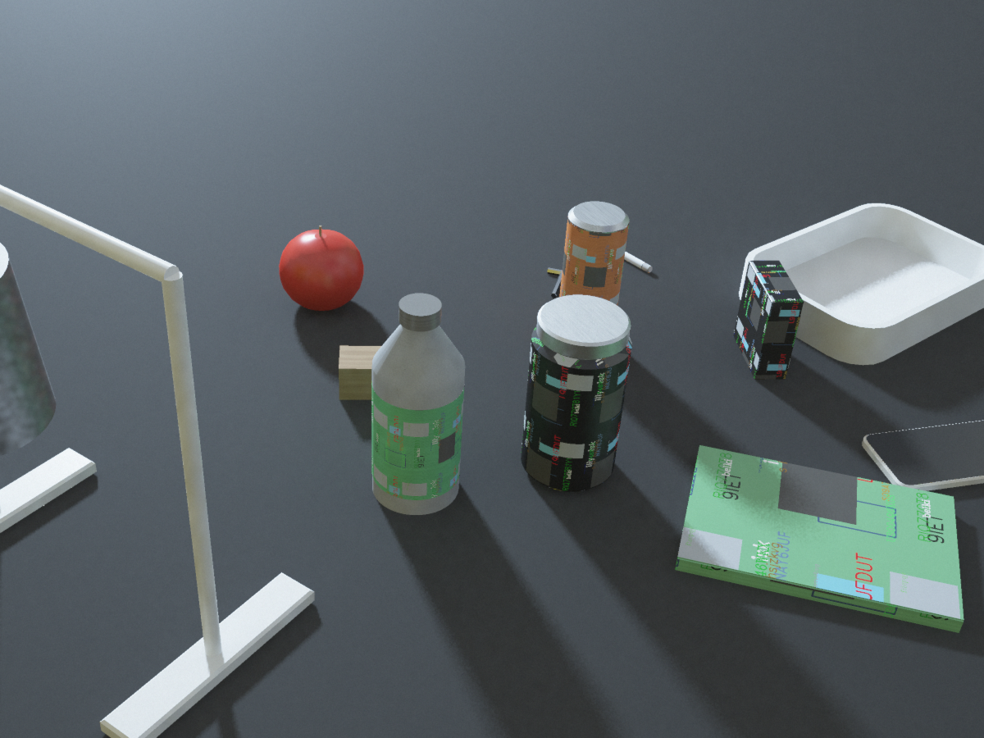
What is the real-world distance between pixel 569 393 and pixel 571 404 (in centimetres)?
1.0

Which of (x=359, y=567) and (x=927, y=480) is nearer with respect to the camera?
(x=359, y=567)

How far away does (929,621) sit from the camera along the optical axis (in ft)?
2.766

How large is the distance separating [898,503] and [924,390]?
187 mm

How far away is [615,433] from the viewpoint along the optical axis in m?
0.924

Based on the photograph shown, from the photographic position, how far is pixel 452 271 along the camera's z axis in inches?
47.59

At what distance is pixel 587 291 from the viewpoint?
1.054 metres

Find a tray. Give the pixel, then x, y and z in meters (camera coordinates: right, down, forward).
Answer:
[877, 280], at (0.395, -0.090, 1.235)

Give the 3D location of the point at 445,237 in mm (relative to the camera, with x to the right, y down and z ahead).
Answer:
(-49, -138, 1265)

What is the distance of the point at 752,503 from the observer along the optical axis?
3.034ft

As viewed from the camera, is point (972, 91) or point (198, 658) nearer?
point (198, 658)

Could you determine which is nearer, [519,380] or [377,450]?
[377,450]

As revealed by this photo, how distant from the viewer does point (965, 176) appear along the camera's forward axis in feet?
4.793

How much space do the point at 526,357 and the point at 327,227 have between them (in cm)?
30.3

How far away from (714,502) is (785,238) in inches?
15.69

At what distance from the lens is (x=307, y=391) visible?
103.0cm

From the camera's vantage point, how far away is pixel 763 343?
1.059 meters

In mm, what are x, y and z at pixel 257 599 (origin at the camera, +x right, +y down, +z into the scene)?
(-158, 156, 814)

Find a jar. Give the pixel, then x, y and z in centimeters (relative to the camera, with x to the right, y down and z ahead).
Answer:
(576,392), at (6.1, 1.7, 88.0)
